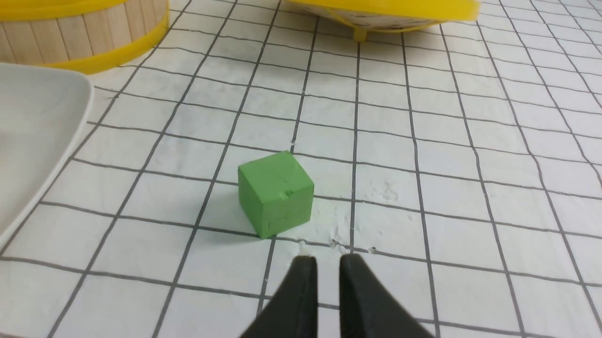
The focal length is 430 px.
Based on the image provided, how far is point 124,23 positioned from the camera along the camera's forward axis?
1.182 feet

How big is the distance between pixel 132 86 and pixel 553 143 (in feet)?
1.158

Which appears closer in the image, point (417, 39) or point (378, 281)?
point (378, 281)

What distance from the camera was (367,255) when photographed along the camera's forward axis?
259 millimetres

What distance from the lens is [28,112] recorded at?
30.4 centimetres

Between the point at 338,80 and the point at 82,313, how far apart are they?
278 millimetres

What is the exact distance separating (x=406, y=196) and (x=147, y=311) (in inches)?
7.03

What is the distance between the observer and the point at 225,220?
26.8 cm

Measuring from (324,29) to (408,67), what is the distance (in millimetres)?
105

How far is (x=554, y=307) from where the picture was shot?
0.247 meters

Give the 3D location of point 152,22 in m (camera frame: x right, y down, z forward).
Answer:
(-0.144, -0.142, 0.393)

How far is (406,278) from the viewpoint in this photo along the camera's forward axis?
0.251 metres

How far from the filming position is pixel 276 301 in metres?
0.089

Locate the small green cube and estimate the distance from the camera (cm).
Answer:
(276,193), 24.0 cm

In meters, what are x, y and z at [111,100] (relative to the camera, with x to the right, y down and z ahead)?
(-0.158, -0.061, 0.340)

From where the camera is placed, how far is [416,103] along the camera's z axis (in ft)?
1.245

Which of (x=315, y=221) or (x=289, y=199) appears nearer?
(x=289, y=199)

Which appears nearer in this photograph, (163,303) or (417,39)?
(163,303)
